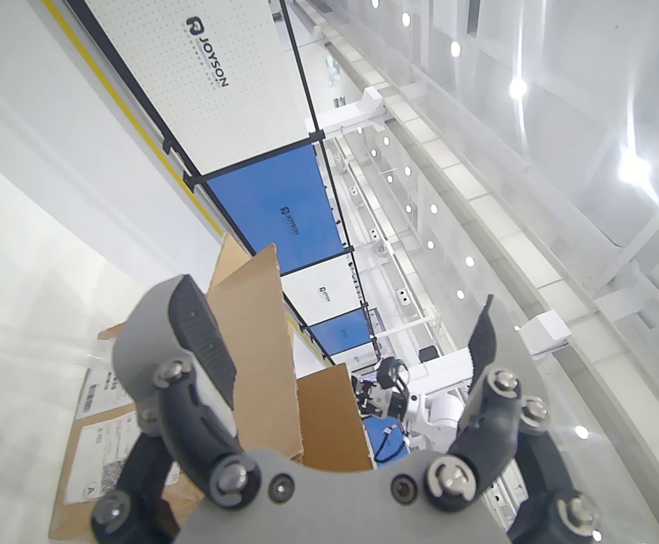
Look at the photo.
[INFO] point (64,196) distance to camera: 3.9 feet
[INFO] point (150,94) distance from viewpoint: 6.4 feet
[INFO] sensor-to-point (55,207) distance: 3.7 feet
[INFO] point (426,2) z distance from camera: 27.2 feet
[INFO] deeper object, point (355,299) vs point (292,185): Point (355,299)
